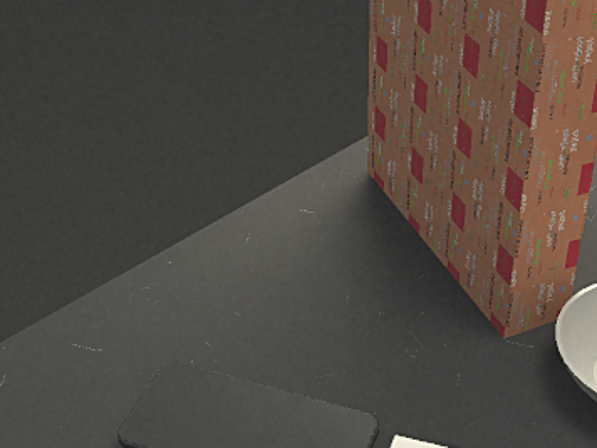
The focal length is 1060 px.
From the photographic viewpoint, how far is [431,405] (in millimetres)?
675

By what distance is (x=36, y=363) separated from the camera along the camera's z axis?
2.353 ft

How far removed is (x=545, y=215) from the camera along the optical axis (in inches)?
26.06

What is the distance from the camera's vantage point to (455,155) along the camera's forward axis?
71.5 centimetres

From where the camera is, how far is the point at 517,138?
630mm

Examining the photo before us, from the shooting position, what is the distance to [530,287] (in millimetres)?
698
